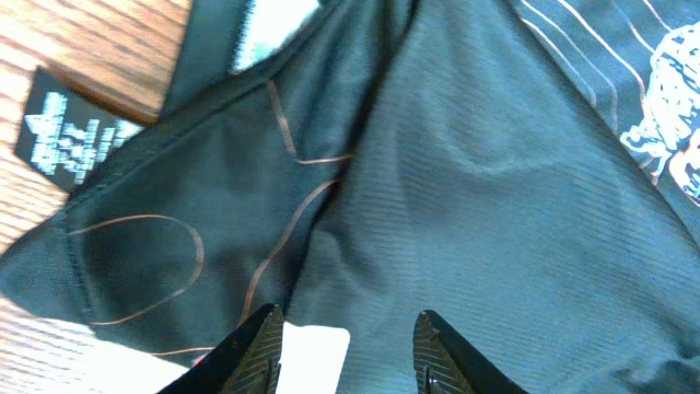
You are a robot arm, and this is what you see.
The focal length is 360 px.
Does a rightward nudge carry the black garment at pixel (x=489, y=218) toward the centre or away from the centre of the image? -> Away from the centre.
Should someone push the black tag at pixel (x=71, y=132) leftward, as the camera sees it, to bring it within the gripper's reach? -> No.
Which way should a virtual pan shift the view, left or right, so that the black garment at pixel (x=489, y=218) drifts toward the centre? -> Right.
